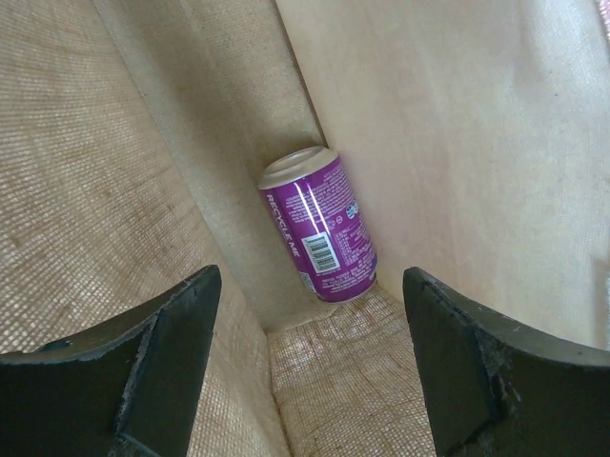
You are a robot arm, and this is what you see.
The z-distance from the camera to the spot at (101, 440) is 70 mm.
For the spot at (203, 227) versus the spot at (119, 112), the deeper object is the spot at (203, 227).
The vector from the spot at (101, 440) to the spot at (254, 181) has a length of 250 mm.
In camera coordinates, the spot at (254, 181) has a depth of 307 mm.
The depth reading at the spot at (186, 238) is 264 mm.
